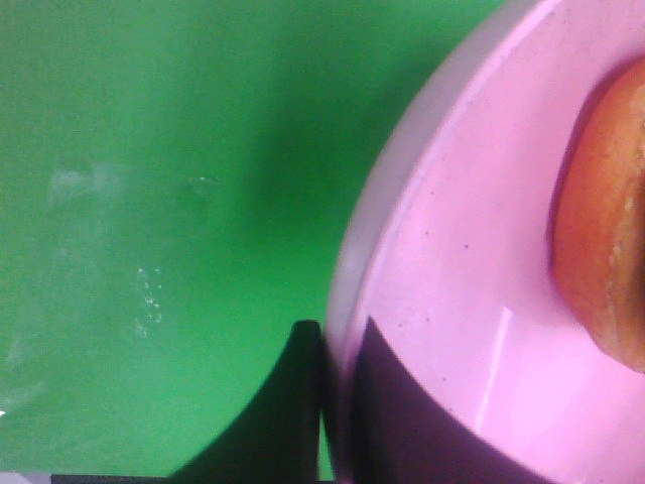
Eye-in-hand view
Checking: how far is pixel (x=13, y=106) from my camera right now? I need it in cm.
17.1 centimetres.
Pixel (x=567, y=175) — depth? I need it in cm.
14.7 centimetres.
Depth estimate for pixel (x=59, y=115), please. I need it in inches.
7.0 inches.
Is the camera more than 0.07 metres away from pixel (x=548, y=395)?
Yep.
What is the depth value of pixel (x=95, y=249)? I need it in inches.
7.5 inches.
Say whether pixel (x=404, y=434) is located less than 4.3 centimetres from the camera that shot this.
Nope.
